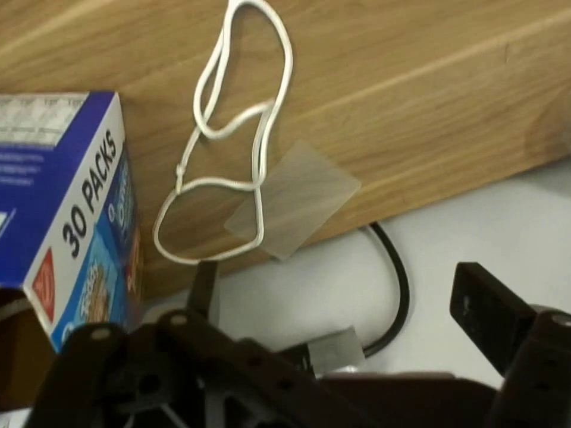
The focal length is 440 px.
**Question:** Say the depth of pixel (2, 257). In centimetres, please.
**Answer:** 21.0 centimetres

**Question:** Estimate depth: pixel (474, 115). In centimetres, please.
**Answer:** 45.3 centimetres

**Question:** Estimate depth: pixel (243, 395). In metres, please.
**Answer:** 0.084 metres

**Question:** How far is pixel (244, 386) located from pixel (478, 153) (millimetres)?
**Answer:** 462 millimetres

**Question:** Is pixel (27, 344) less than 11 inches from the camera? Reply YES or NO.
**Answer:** NO

